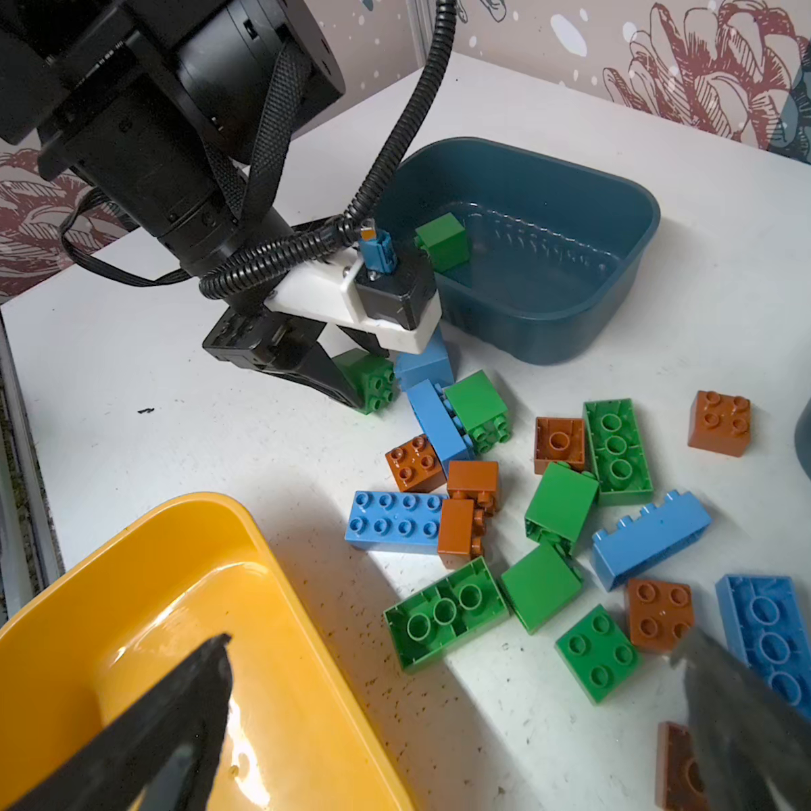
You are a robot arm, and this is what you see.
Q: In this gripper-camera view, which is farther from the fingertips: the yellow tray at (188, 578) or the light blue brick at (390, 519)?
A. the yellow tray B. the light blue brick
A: A.
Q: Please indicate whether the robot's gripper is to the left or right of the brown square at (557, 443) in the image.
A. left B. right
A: A.
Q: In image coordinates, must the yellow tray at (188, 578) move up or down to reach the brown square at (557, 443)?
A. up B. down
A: A.
